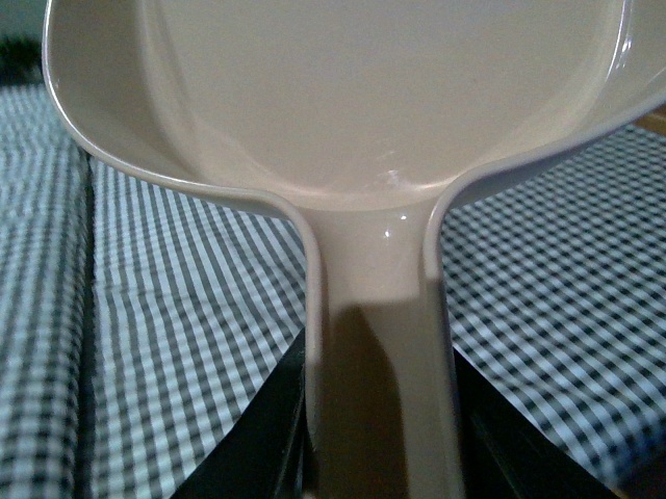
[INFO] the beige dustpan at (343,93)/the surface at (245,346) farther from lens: surface at (245,346)
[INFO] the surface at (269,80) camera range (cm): 18
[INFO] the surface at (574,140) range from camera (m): 0.08
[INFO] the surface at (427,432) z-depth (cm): 7
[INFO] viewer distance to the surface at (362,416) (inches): 3
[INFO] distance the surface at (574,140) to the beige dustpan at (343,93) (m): 0.11
